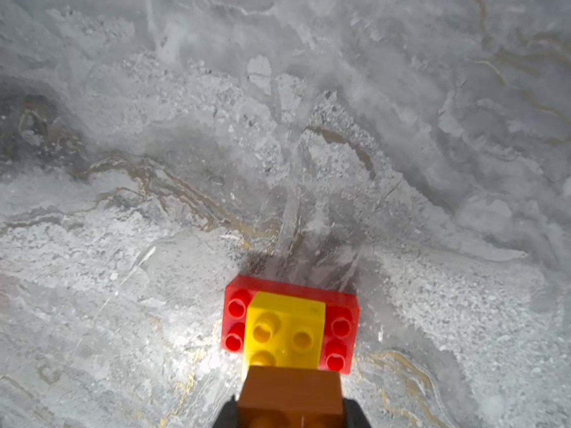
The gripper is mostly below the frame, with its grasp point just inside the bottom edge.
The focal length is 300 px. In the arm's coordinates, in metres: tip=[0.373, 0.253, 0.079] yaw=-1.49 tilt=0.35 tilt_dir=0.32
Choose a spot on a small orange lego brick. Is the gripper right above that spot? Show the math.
Small orange lego brick: pixel (290, 403)
Spot straight below the gripper: (295, 419)
Offset right in the picture ≈ -0.001 m
Offset up in the picture ≈ 0.011 m
Picture right, in the arm's axes = (cos(yaw), sin(yaw)) = (cos(-1.49), sin(-1.49)) = (0.081, -0.997)
Picture up, in the arm's axes = (-sin(yaw), cos(yaw)) = (0.997, 0.081)
Move = offset right × picture right + offset up × picture up = -0.001 × (0.081, -0.997) + 0.011 × (0.997, 0.081) = (0.011, 0.002) m
Goal = tip + move = (0.373, 0.253) + (0.011, 0.002) = (0.384, 0.255) m
Distance to move = √(0.011² + 0.002²) = 0.011 m
Lined up (within 0.02 m)? 0.011 < 0.02, so yes
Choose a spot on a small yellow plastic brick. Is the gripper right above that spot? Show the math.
Small yellow plastic brick: pixel (284, 320)
Spot straight below the gripper: (295, 419)
Offset right in the picture ≈ -0.009 m
Offset up in the picture ≈ 0.019 m
Picture right, in the arm's axes = (cos(yaw), sin(yaw)) = (cos(-1.49), sin(-1.49)) = (0.081, -0.997)
Picture up, in the arm's axes = (-sin(yaw), cos(yaw)) = (0.997, 0.081)
Move = offset right × picture right + offset up × picture up = -0.009 × (0.081, -0.997) + 0.019 × (0.997, 0.081) = (0.018, 0.011) m
Goal = tip + move = (0.373, 0.253) + (0.018, 0.011) = (0.391, 0.264) m
Distance to move = √(0.018² + 0.011²) = 0.021 m
Lined up (within 0.02 m)? 0.021 ≥ 0.02, so no
